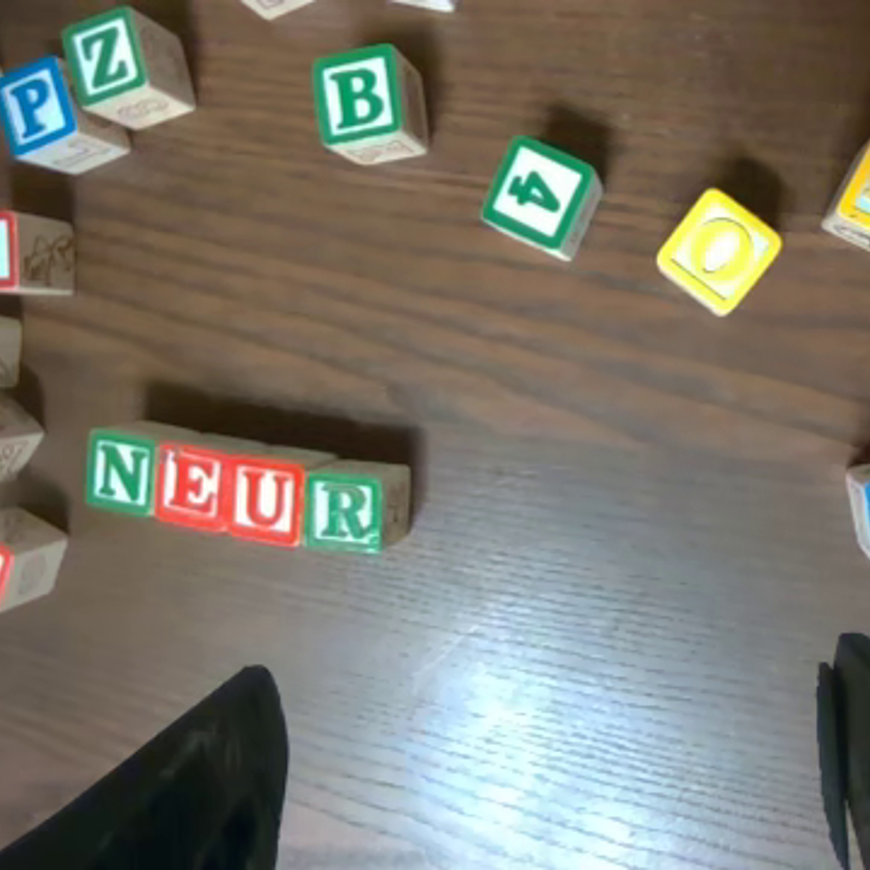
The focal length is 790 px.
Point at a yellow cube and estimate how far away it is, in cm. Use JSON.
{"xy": [721, 250], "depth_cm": 24.9}
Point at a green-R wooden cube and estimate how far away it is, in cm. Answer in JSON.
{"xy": [544, 196], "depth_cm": 25.8}
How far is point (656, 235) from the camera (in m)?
0.281
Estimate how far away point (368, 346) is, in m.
0.306
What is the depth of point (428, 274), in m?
0.298
